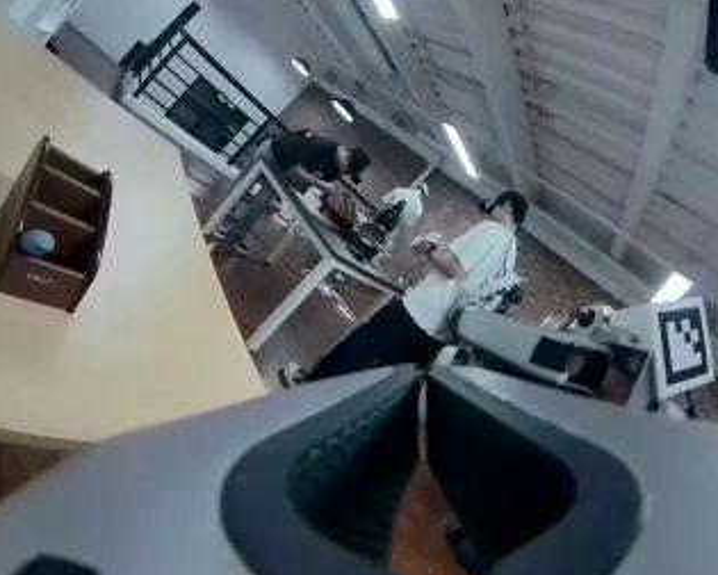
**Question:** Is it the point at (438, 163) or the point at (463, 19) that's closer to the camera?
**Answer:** the point at (463, 19)

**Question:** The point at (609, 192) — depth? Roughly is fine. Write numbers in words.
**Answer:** three hundred one centimetres

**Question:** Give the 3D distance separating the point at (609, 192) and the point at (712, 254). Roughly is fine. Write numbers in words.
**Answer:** one hundred twenty-seven centimetres

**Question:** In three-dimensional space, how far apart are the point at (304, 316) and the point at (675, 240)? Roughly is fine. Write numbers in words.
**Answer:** three hundred sixty-eight centimetres

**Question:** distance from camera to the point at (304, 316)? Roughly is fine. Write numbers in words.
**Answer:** two hundred seventy-eight centimetres

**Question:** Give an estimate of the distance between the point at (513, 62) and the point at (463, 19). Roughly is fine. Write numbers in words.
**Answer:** seventy-five centimetres

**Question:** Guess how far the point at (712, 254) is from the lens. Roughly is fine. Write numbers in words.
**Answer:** two hundred twenty-eight centimetres

